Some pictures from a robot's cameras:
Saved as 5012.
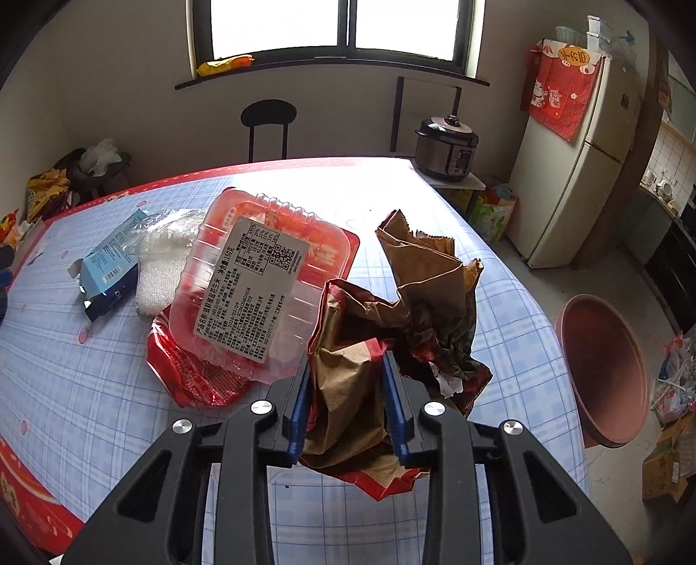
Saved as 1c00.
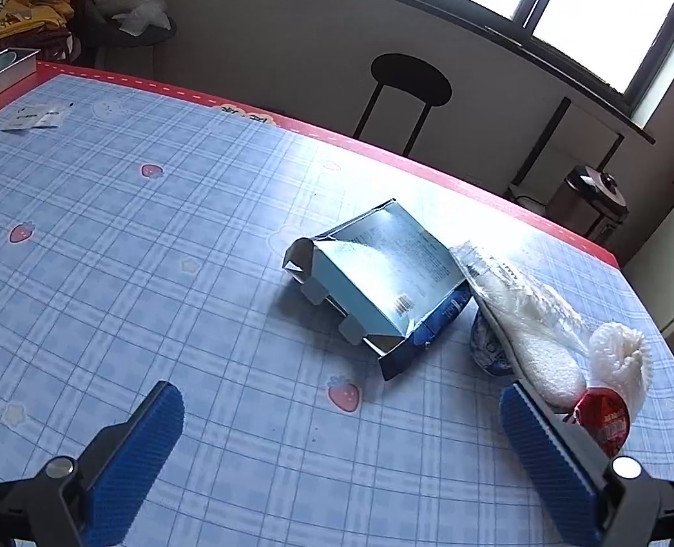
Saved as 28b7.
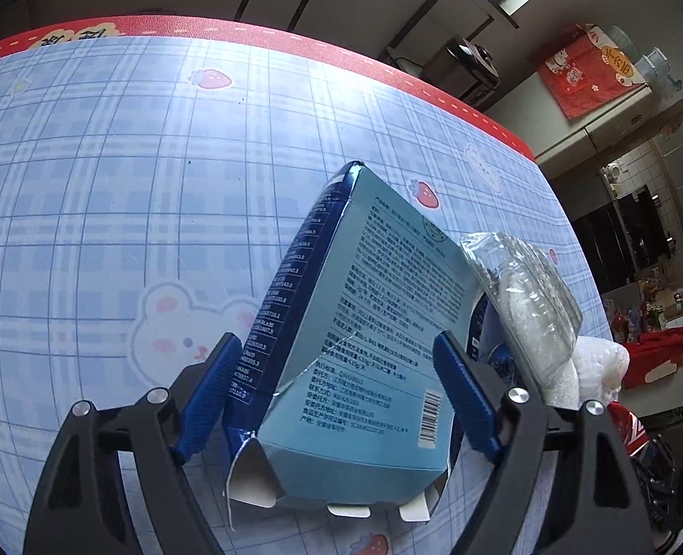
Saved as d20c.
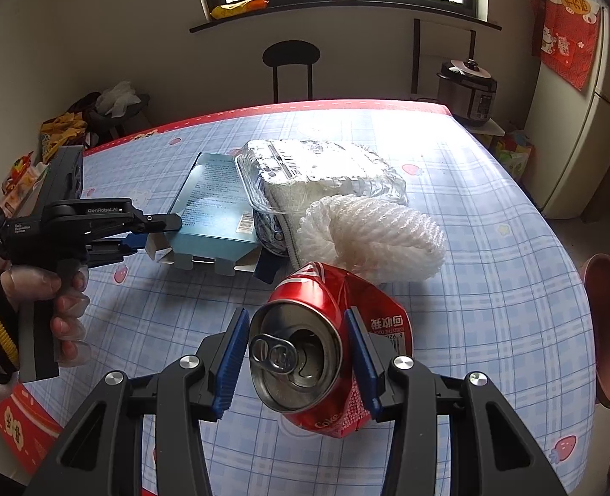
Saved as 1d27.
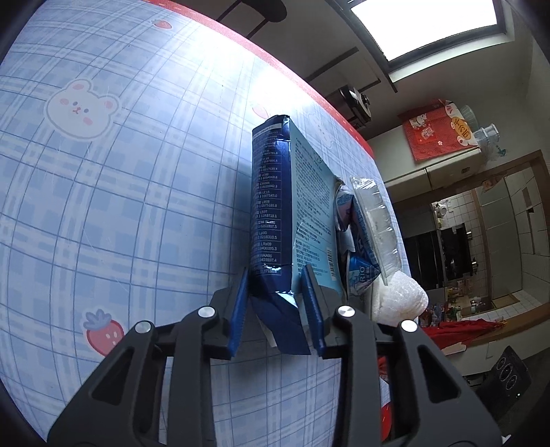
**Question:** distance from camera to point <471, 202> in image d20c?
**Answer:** That's 27.5 centimetres.

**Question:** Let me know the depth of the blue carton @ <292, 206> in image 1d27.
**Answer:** Close to 12.1 centimetres.

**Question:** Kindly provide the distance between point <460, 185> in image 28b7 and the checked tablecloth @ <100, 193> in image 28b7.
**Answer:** I'd say 27.5 centimetres.

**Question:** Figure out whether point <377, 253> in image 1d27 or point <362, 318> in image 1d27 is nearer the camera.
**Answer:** It looks like point <362, 318> in image 1d27 is nearer.

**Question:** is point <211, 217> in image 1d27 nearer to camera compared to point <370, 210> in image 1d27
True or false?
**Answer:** True

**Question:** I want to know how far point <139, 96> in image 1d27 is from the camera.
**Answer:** The depth is 11.7 centimetres.

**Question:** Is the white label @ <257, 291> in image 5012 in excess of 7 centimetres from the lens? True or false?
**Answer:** True

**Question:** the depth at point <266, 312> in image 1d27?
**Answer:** I'd estimate 10.5 centimetres.

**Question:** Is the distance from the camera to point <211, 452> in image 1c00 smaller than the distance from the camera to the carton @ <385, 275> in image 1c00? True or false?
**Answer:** True

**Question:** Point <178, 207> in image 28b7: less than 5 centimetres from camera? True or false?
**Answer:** False

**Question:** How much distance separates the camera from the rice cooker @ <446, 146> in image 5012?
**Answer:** Around 93.6 centimetres.

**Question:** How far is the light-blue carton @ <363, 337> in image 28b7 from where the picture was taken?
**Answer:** The light-blue carton @ <363, 337> in image 28b7 sits about 11.8 centimetres away.

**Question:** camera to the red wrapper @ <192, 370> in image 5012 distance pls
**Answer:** Maybe 18.2 centimetres.

